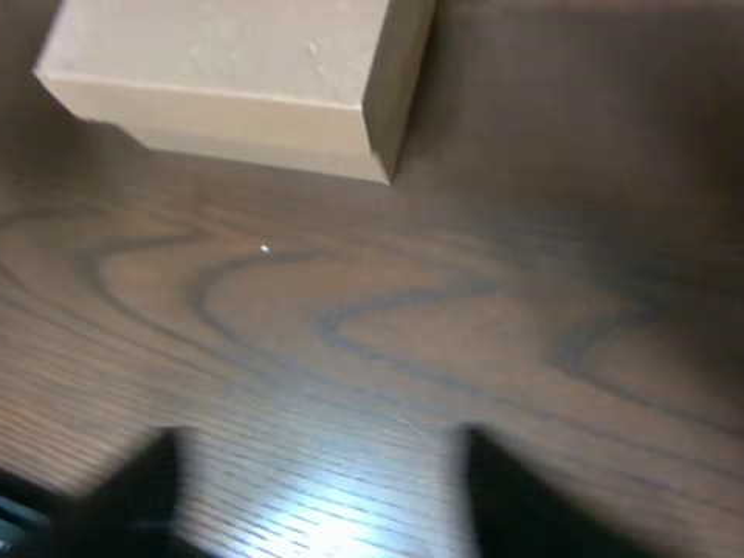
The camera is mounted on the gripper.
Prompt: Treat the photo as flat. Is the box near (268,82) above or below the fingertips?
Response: The box near (268,82) appears above the fingertips in the photo.

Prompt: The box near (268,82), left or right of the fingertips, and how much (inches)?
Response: The horizontal offset in the image from the tool tip to the box near (268,82) is 1.0in left.

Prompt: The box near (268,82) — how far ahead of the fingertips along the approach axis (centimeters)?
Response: To be level with the box near (268,82), the gripper must still advance 18.6cm.

